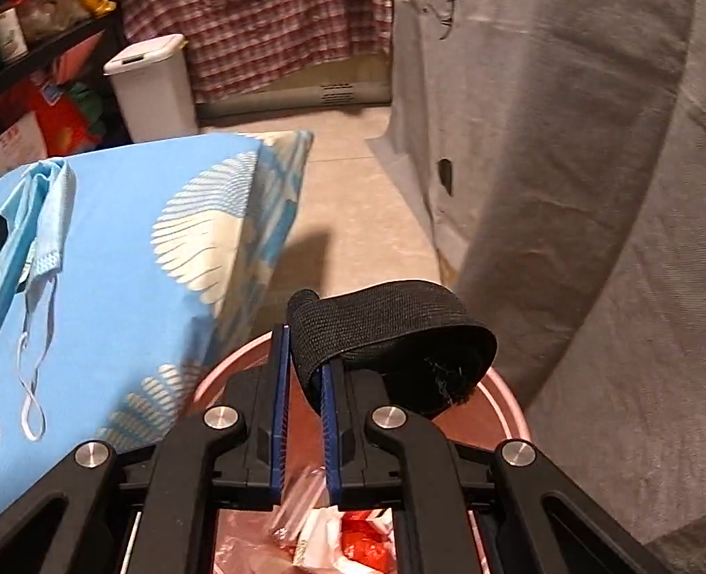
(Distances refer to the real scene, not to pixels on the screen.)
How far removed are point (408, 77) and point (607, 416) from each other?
836 mm

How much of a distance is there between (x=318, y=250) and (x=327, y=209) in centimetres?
13.5

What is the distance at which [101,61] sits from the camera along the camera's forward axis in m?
0.95

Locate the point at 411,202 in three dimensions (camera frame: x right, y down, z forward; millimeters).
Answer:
(133, -186, 917)

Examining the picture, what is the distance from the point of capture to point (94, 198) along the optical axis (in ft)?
1.41

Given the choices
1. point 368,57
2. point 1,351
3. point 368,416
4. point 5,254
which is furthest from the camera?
point 368,57

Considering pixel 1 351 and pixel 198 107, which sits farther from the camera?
pixel 198 107

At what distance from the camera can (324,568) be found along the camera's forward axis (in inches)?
14.18

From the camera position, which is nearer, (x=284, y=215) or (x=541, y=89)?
(x=541, y=89)

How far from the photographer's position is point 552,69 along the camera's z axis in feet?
0.74

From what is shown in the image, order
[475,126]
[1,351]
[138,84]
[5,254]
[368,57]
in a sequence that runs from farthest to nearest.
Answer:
[368,57]
[138,84]
[475,126]
[1,351]
[5,254]

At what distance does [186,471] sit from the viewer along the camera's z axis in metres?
0.06

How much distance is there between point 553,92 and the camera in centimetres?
23.4

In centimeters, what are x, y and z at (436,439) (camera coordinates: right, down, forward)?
(1.7, 3.0, 7.6)

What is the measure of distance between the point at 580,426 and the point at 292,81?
1.25m

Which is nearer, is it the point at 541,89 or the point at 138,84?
the point at 541,89

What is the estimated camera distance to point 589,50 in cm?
19.8

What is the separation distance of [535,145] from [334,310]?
22.3cm

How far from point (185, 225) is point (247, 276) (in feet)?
0.26

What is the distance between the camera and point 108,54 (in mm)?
971

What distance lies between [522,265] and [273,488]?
0.993ft

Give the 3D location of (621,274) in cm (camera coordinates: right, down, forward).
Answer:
(18.7, -0.3, 24.8)

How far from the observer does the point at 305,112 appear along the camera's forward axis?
1.29m
